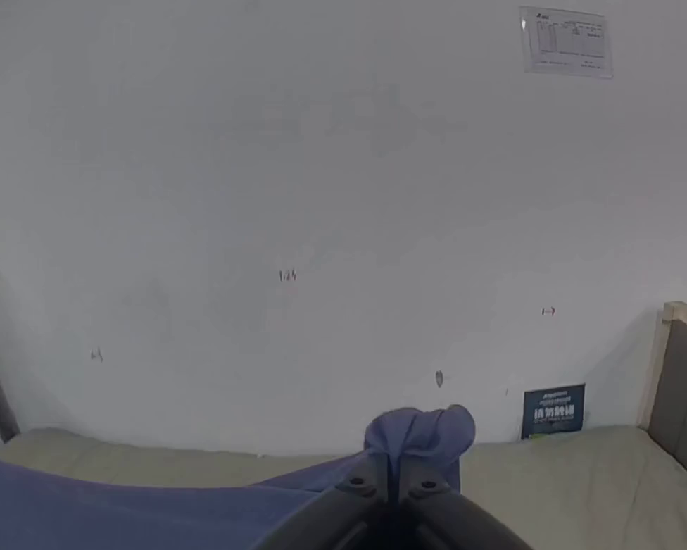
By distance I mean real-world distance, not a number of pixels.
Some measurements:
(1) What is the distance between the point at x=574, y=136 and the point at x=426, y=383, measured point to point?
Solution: ~67.5 cm.
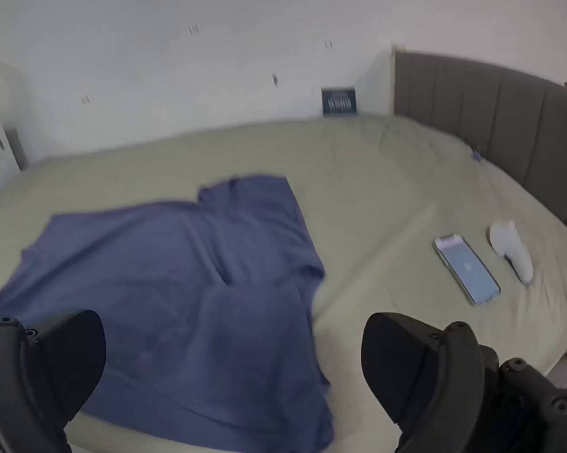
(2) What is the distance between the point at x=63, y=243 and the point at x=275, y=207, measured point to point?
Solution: ~47.7 cm.
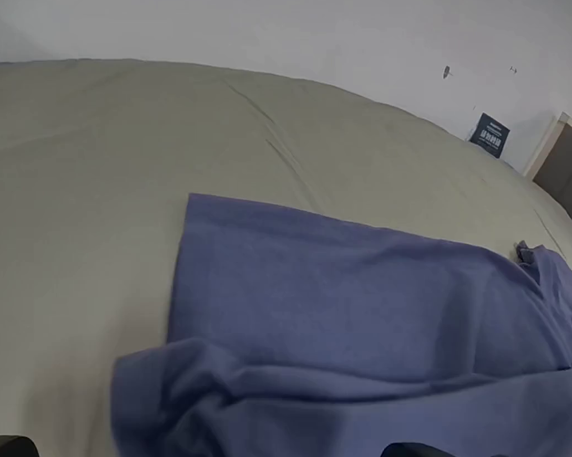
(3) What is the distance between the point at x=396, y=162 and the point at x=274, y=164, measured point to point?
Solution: ~23.7 cm.
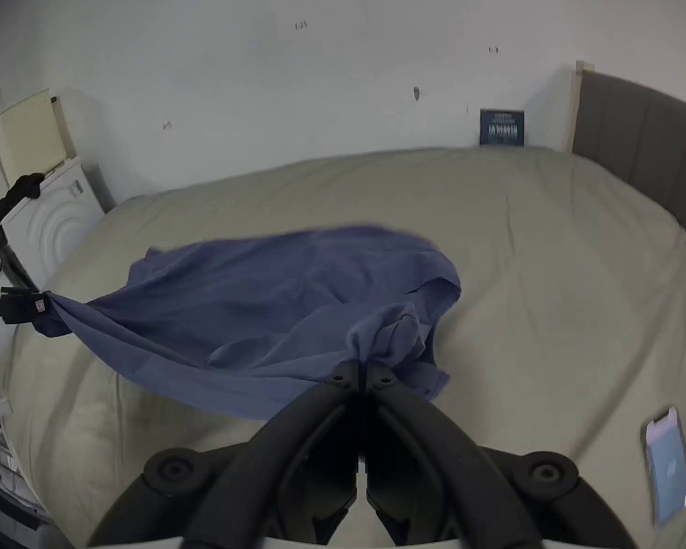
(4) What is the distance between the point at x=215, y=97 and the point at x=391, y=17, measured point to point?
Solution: ~65.3 cm.
